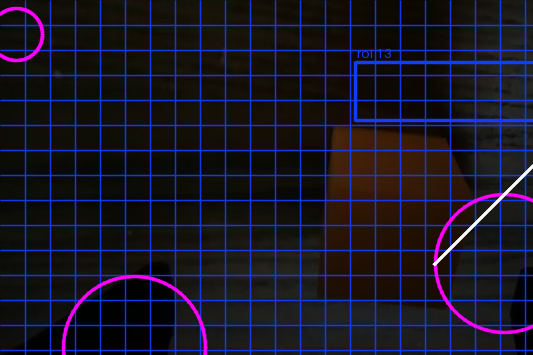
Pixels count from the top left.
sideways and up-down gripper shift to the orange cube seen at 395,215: Right: 1.0 centimeters, up: 2.3 centimeters.
